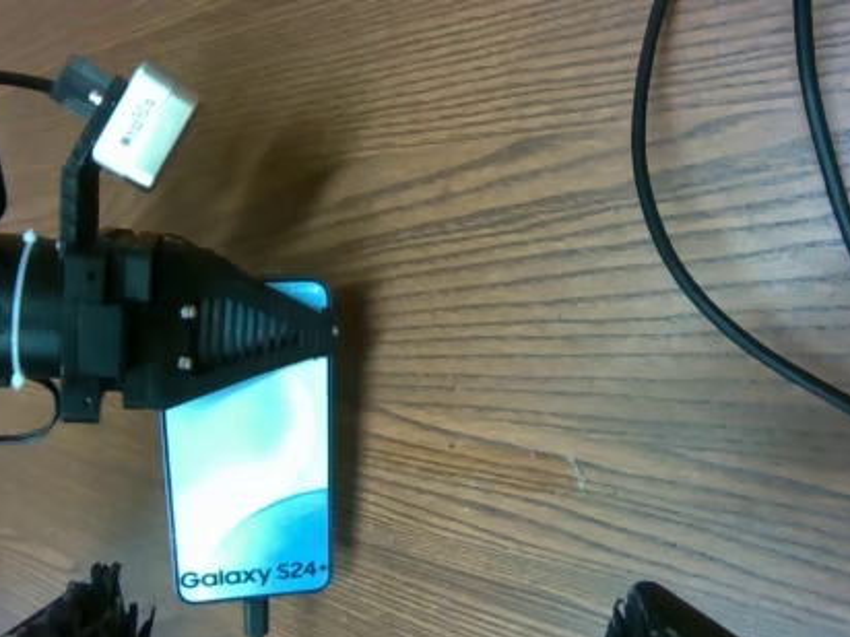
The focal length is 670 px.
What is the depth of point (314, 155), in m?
0.345
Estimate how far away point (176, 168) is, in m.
0.412
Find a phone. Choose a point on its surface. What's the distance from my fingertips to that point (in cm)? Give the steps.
Where the fingertips would meet: at (388, 613), depth: about 9.5 cm
Phone: at (246, 436), depth: about 30.0 cm
Ahead = object depth - fingertip depth = 30.0 - 9.5 = 20.5 cm
Right of the fingertips: about -6.4 cm
Down from the fingertips: about -0.4 cm
Straight-line distance = sqrt(ahead^2 + right^2 + down^2) = sqrt(20.5^2 + (-6.4)^2 + (-0.4)^2) = 21.5 cm
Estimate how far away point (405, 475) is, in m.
0.331
